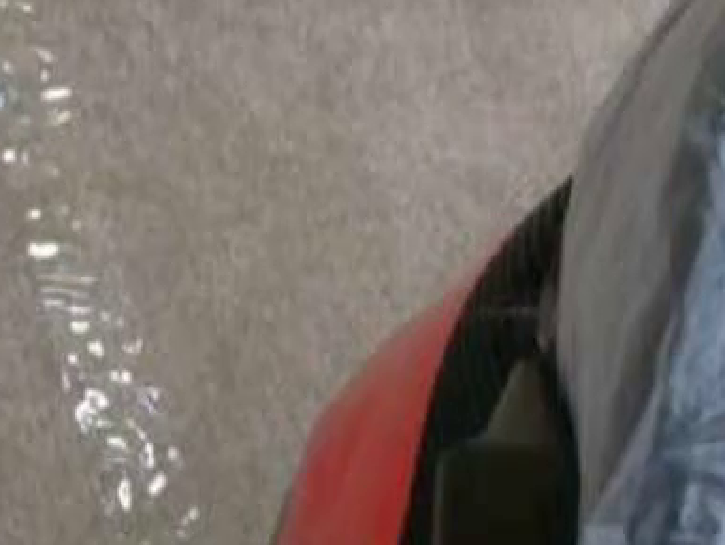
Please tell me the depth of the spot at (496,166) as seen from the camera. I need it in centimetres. Around 64.8 cm.
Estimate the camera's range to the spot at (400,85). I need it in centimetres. Roughly 64.3 cm from the viewpoint.
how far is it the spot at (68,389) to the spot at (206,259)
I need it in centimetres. Approximately 9.6 cm.
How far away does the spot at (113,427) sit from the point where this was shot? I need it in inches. I'd estimate 18.7 in.
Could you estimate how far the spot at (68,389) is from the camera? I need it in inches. Looks like 18.7 in.
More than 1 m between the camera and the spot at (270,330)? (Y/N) N
